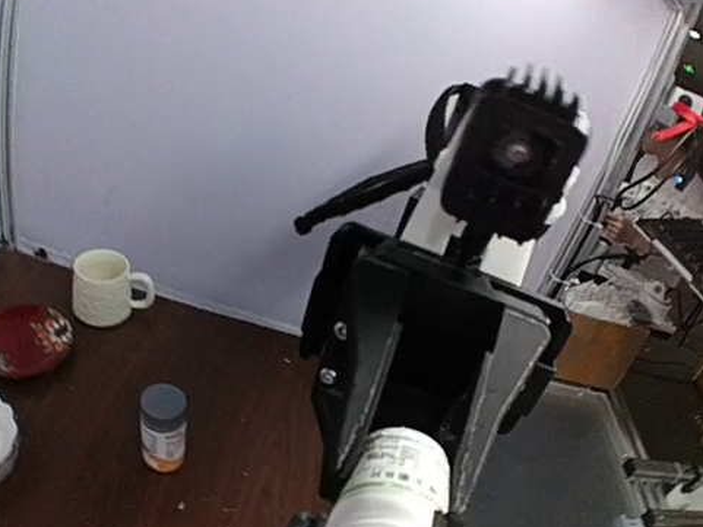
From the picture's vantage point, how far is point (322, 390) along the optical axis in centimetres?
18.0

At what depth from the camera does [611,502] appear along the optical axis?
647mm

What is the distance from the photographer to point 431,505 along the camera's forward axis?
0.103 meters

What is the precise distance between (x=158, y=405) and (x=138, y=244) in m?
0.436

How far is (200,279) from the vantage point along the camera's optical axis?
862 mm

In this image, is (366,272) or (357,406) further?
(366,272)

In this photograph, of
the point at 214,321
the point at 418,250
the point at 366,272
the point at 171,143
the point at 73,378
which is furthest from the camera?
the point at 214,321

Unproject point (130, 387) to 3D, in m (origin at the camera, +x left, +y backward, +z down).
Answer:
(0.309, -0.626, 0.170)

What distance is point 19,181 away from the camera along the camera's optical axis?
795 mm

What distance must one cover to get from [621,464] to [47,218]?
3.798 feet

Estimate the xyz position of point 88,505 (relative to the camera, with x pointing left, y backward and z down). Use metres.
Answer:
(0.301, -0.458, 0.270)

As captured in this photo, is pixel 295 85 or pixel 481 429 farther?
pixel 295 85

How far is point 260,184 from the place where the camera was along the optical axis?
0.770 metres

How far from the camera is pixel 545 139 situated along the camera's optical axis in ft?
0.419

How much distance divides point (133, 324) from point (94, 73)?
416 millimetres

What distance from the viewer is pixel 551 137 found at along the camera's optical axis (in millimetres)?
127

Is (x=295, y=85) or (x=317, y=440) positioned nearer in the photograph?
(x=317, y=440)

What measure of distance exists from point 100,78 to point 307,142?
1.204 feet

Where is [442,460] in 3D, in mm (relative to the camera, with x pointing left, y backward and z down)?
(-24, -121, 52)

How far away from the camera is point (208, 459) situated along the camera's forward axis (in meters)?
0.568

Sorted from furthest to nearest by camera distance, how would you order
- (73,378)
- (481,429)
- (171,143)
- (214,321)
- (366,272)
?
(214,321) → (171,143) → (73,378) → (366,272) → (481,429)

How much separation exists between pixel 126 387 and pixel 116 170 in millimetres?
376

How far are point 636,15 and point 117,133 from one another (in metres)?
0.838
